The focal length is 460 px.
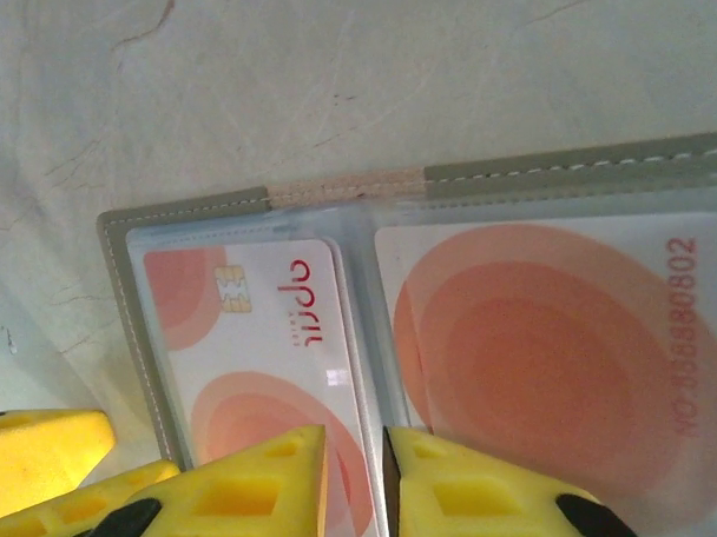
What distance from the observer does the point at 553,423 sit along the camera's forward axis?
0.275ft

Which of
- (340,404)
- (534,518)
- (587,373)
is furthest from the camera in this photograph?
(340,404)

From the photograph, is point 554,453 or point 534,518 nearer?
point 534,518

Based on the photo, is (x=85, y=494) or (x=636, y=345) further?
(x=85, y=494)

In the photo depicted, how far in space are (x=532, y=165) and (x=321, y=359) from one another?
57mm

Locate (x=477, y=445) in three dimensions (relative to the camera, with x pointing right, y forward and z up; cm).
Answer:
(2.4, 9.3, -3.6)

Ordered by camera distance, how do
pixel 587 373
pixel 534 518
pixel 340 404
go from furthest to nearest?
pixel 340 404
pixel 587 373
pixel 534 518

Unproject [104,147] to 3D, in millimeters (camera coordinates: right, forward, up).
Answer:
(-73, 130, 34)

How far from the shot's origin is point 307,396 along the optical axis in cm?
10.5

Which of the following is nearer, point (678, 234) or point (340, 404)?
point (678, 234)

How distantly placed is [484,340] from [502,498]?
0.027 metres

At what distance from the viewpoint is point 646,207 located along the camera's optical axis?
0.072 metres

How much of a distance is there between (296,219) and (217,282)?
0.98 inches

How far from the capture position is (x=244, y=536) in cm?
5.6

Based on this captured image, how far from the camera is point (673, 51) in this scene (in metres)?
0.070

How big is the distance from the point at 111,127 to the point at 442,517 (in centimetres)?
12.6

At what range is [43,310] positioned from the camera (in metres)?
0.170

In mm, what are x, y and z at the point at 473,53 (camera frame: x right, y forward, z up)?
(20, 82, 38)

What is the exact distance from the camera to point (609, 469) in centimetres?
8.1

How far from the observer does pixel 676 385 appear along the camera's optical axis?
0.073 m

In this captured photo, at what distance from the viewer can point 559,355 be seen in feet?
0.264

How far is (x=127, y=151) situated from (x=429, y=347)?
0.098 m
